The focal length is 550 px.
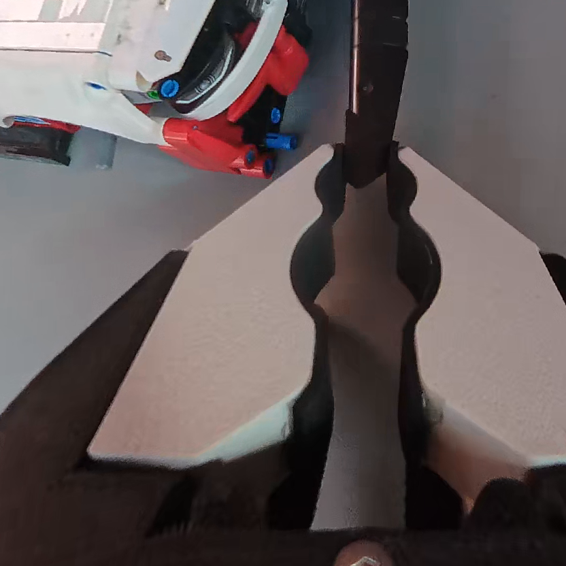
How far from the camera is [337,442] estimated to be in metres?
0.149

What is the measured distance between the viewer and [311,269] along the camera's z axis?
0.335 ft

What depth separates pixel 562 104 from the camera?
0.425 ft

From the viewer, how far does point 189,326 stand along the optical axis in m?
0.086

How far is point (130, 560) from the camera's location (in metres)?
0.059

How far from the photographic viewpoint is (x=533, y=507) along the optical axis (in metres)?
0.060

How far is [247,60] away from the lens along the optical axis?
0.141 meters

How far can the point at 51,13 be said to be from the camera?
15.0 centimetres

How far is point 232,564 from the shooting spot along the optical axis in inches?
2.24
